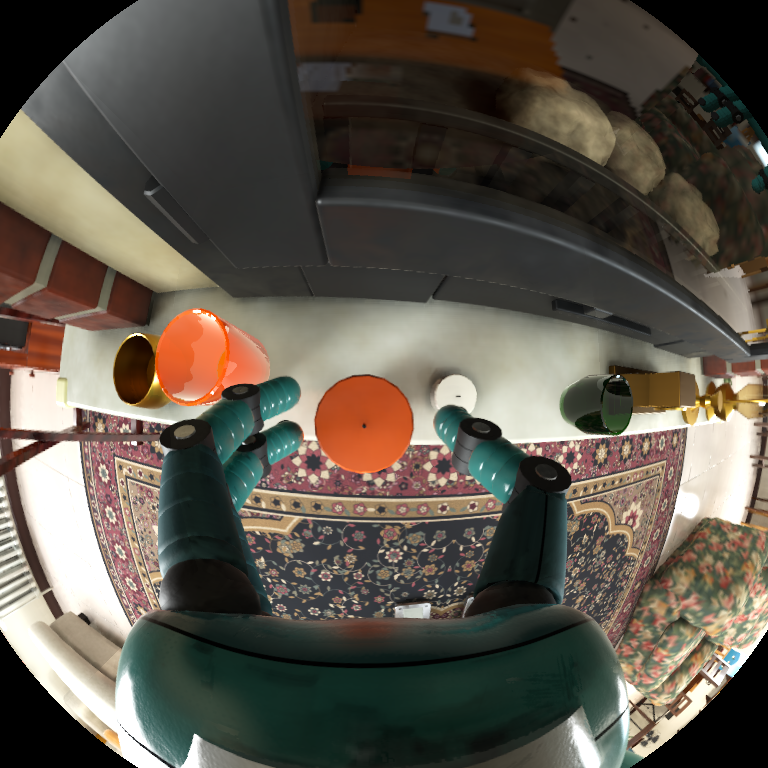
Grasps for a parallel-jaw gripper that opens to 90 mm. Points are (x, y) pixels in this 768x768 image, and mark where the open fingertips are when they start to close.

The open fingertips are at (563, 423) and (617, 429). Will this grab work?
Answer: Yes

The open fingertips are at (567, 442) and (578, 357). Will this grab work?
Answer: No

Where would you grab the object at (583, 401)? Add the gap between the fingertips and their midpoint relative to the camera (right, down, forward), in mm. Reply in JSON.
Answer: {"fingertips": [[593, 444], [595, 364]], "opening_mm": 79, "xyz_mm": [207, 20, 213]}

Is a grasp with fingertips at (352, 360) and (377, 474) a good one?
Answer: Yes

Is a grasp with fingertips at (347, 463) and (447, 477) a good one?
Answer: No

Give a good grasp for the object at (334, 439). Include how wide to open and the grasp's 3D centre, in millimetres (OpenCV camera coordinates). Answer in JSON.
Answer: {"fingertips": [[305, 424], [423, 411]], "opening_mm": 65, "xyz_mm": [-10, 18, 147]}

